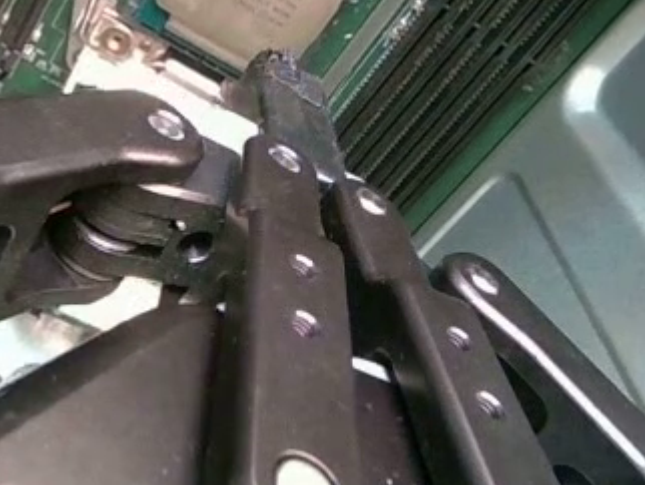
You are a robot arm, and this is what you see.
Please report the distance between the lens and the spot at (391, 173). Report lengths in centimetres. 24.5
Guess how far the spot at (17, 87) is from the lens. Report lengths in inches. 8.4
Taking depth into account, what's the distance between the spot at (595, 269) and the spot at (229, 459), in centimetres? 14.8
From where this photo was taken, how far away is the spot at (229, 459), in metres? 0.068
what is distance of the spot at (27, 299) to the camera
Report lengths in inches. 4.0
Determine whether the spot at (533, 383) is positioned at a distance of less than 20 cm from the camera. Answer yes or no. yes
